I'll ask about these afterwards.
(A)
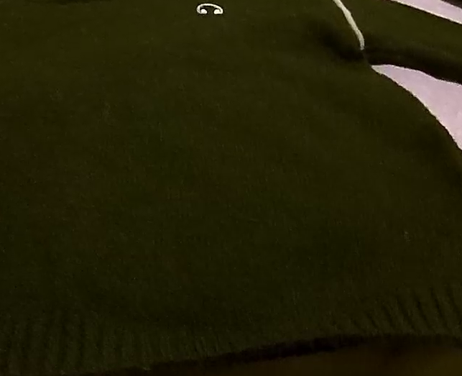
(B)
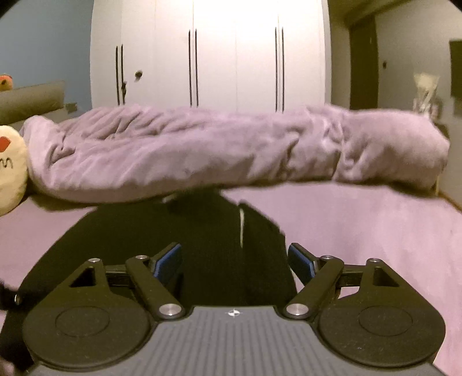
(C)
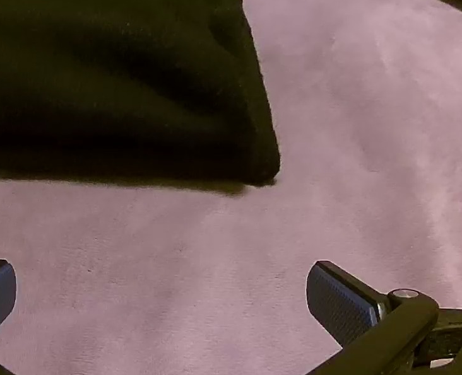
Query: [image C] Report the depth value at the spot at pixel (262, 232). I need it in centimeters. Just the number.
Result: 28.4
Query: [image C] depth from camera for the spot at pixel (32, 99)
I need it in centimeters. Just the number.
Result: 26.1
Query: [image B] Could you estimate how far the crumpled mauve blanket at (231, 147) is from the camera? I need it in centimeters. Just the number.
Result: 43.6
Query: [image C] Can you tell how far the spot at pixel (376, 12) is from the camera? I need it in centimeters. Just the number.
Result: 52.2
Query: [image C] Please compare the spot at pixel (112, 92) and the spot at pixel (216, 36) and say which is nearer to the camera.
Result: spot at pixel (112, 92)
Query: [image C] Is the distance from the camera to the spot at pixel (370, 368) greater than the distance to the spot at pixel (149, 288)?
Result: no
